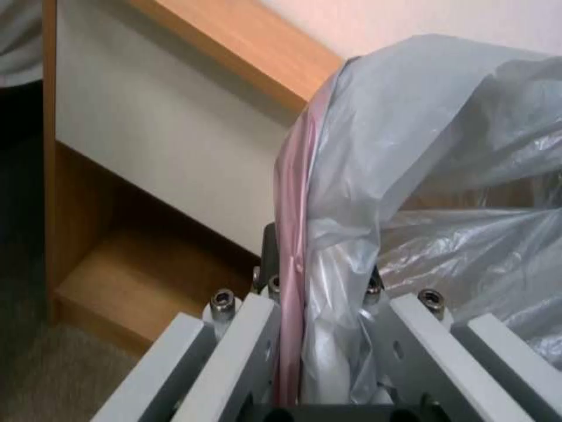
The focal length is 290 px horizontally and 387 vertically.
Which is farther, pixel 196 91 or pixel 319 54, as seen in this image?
pixel 319 54

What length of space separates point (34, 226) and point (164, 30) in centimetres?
48.0

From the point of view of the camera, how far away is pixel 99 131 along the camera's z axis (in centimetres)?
32.8

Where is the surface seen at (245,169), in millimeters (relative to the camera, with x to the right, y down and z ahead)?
(-39, -35, 314)

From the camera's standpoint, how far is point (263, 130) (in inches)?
11.42

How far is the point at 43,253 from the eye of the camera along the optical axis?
20.73 inches

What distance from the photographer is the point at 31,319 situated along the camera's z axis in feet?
1.52

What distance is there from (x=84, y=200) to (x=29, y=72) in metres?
0.14

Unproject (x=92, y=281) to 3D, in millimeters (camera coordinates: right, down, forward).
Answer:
(-321, 89, 482)

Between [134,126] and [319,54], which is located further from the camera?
[319,54]

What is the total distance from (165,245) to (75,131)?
0.28 metres

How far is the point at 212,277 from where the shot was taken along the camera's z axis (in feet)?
1.98

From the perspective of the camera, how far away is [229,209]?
1.127 ft

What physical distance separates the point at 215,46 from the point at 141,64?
0.09 meters

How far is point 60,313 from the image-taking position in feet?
1.54

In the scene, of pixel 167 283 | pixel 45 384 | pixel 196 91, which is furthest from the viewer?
pixel 167 283

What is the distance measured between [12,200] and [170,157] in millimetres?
368

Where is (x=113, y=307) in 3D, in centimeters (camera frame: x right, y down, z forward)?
(-28.0, 12.0, 47.4)

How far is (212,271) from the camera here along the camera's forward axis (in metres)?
0.61

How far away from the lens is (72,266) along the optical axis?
46.9cm

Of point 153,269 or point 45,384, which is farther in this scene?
point 153,269

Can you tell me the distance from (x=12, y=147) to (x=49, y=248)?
0.13 meters

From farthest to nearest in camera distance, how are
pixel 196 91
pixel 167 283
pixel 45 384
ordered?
pixel 167 283
pixel 45 384
pixel 196 91
